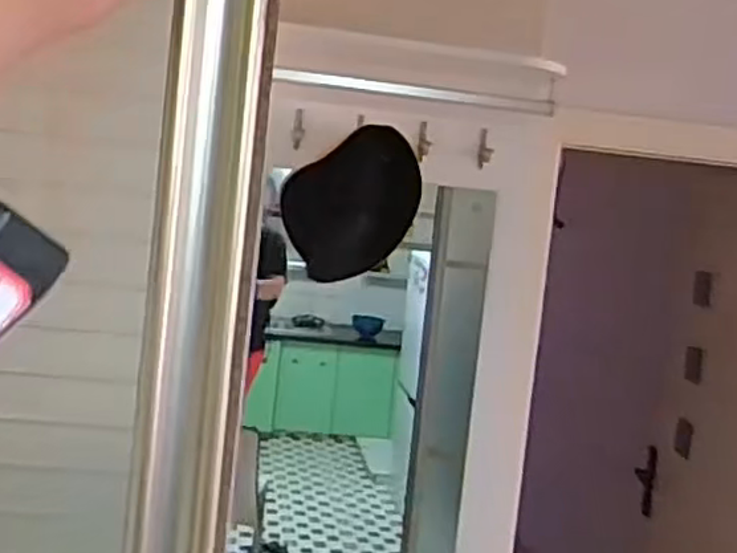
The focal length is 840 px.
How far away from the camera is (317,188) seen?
159.8cm

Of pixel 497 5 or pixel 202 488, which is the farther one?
pixel 497 5

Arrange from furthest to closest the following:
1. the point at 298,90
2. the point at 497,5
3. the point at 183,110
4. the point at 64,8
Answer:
the point at 298,90 → the point at 497,5 → the point at 183,110 → the point at 64,8

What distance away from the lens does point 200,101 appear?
0.304 metres

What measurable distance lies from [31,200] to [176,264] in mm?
121

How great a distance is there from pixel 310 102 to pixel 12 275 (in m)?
1.457

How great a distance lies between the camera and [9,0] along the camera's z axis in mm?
236

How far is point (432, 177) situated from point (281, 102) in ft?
1.157

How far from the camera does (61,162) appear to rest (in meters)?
0.390

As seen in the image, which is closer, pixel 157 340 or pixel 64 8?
pixel 64 8

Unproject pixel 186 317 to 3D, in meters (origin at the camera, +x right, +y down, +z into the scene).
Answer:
(-0.069, 0.015, 0.315)

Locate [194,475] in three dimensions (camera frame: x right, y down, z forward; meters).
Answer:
(-0.066, 0.074, 0.322)

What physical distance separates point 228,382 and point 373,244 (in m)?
1.358

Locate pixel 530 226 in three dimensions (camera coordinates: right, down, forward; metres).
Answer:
(0.337, -0.108, 1.755)

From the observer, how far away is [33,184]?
38.9 cm

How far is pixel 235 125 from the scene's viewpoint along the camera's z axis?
30.8 centimetres

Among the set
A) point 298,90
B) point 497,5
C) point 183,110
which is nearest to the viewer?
point 183,110

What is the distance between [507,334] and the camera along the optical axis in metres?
1.789

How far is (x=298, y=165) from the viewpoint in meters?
1.652

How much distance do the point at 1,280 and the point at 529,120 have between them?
1.520 metres

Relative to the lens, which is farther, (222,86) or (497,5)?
(497,5)

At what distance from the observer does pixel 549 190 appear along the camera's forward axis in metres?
1.716

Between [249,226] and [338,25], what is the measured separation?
50.80 inches
